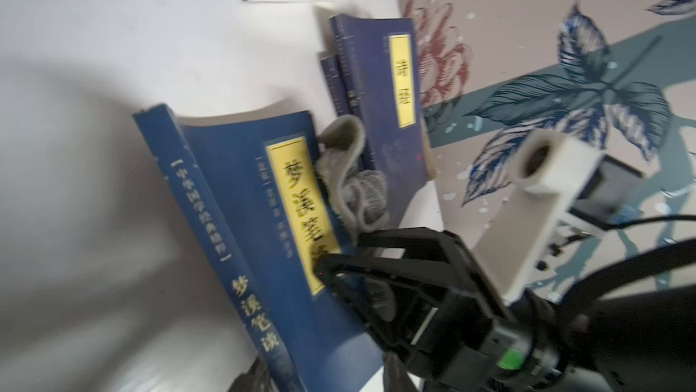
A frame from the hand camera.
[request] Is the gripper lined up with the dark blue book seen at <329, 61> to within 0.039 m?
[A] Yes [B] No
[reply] B
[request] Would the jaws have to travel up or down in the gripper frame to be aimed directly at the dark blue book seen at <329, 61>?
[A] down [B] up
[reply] B
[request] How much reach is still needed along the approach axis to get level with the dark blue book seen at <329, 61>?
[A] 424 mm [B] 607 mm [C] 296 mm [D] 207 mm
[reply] D
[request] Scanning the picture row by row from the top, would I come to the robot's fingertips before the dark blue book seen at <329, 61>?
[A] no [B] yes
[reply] A
